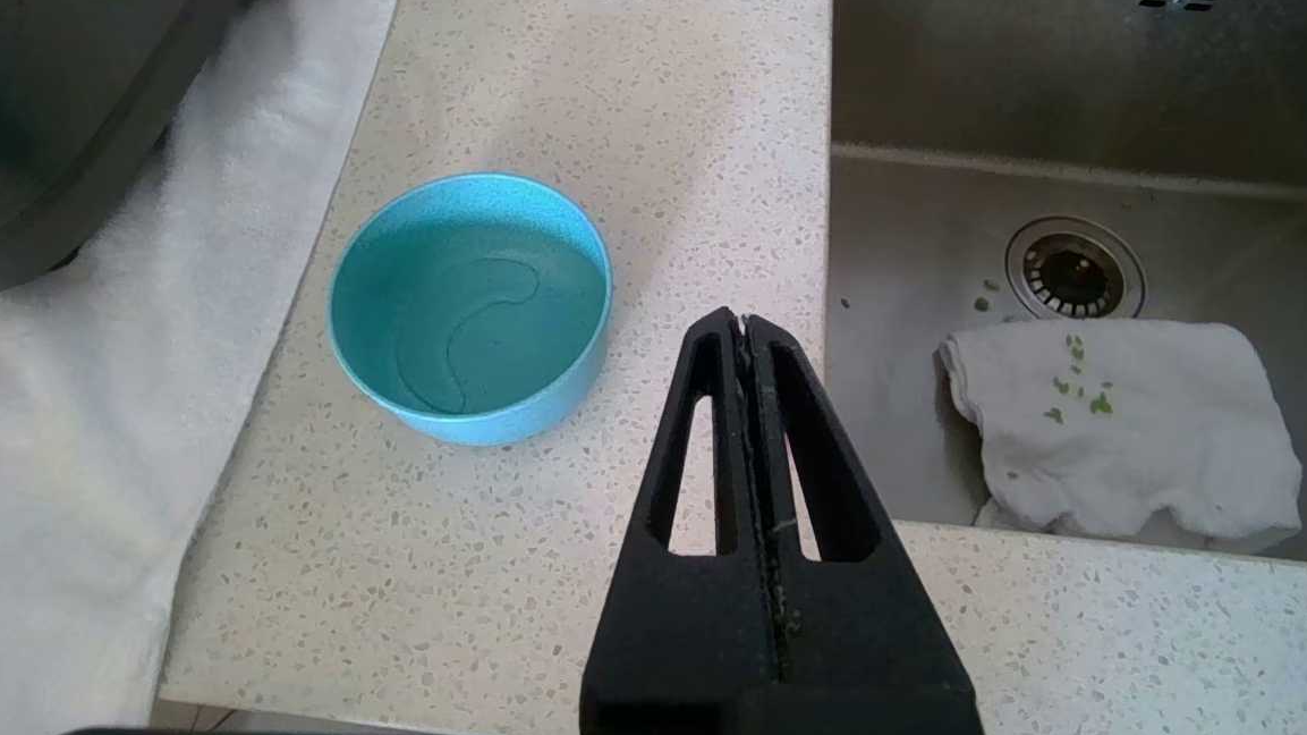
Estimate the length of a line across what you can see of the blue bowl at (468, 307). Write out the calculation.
Real span ~ 11.4 cm
Endpoints: (449, 442), (488, 173)
Span in pixels = sqrt((488 - 449)**2 + (442 - 173)**2) = 272 px
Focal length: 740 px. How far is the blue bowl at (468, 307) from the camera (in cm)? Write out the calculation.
Depth = focal length * real span / span in pixels = 740 * 11.4 / 272 = 31.0 cm
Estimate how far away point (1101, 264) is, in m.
0.650
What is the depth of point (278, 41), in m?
0.410
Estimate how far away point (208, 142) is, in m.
0.377
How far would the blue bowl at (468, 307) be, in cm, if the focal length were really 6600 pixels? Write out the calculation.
Depth = focal length * real span / span in pixels = 6600 * 11.4 / 272 = 276.6 cm
